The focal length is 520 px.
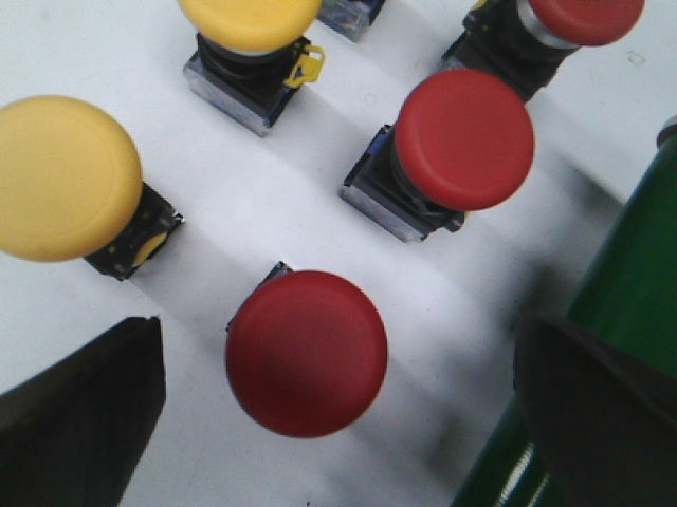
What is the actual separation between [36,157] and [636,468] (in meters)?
0.13

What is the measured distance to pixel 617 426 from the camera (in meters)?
0.07

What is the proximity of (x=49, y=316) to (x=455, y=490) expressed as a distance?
161 millimetres

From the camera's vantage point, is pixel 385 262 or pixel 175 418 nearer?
pixel 175 418

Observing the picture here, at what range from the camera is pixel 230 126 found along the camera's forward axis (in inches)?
7.95

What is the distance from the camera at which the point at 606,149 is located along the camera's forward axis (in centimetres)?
23.1

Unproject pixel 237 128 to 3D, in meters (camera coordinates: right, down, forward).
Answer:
(-0.040, -0.040, 0.202)

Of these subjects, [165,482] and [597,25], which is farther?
[165,482]

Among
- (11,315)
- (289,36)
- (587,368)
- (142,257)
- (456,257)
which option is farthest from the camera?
(456,257)

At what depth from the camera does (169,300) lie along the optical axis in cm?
18.9

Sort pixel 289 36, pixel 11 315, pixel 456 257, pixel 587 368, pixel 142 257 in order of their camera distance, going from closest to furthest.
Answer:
1. pixel 587 368
2. pixel 289 36
3. pixel 142 257
4. pixel 11 315
5. pixel 456 257

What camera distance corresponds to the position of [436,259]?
0.21 m

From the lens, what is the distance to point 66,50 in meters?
0.20

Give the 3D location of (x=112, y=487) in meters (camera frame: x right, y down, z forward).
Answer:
(-0.035, 0.040, 0.080)

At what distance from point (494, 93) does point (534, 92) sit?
60mm

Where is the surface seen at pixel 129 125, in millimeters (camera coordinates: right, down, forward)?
(-78, -39, 195)

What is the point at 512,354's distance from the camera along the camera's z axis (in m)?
0.21

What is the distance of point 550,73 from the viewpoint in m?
0.19

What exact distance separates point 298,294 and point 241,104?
0.287 ft

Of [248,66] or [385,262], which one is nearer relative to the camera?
[248,66]

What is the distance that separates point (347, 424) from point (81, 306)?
11.3 cm

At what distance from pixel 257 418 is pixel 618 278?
0.348 feet

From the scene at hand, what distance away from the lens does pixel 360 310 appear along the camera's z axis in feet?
0.41
